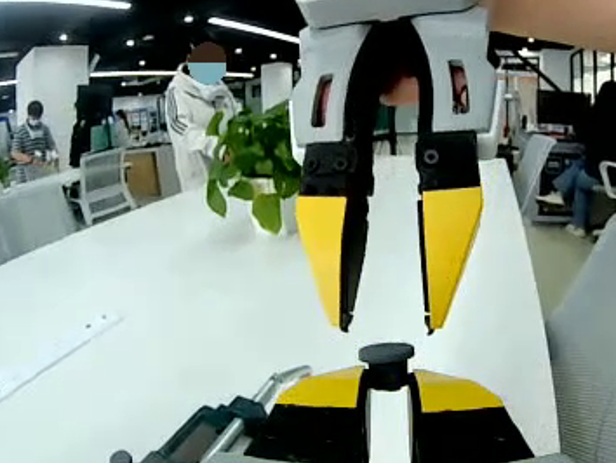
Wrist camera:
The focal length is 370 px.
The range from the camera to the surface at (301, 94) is 0.150 meters.
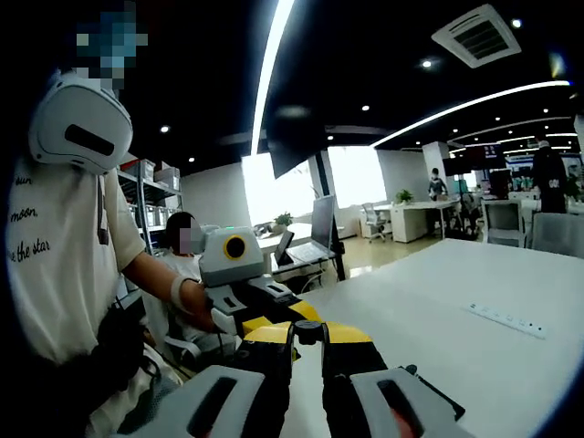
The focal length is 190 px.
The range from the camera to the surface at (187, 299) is 0.246 meters.
